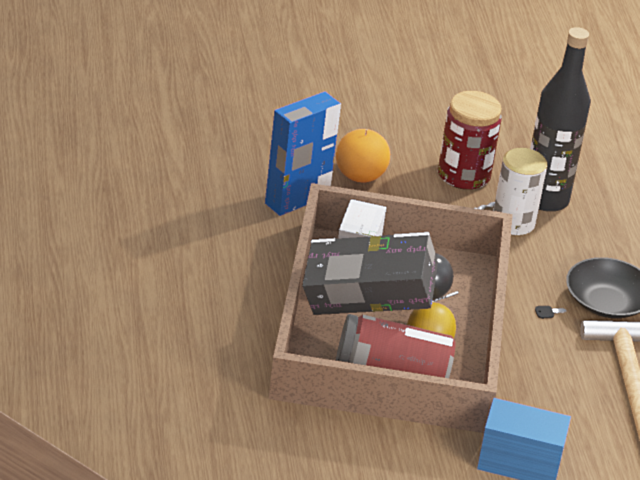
Q: Please estimate how far the box at x=370, y=274 lies from the block at x=523, y=441. Answer in a sentence.
A: A straight line from the box at x=370, y=274 to the block at x=523, y=441 would be 0.32 m long.
Q: What's the camera depth reading for the box at x=370, y=274? Answer in a sentence.
A: In this image, the depth of the box at x=370, y=274 is roughly 2.96 m.
Q: Report the depth value at the block at x=523, y=441. Tell me briefly.
A: The depth of the block at x=523, y=441 is 2.82 m.
Q: What's the depth to the spot at x=301, y=243? Tell me briefly.
A: The camera depth at the spot at x=301, y=243 is 3.09 m.
